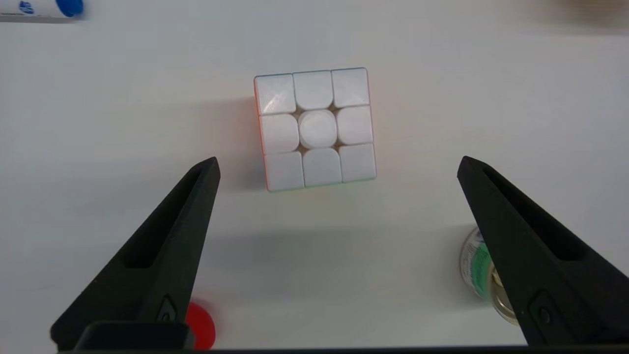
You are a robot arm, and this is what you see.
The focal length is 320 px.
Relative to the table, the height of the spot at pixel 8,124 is 0 mm.
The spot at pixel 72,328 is 147 mm above the table.
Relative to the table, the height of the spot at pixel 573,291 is 155 mm.
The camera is 212 mm above the table.
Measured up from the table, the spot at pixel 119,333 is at 151 mm.
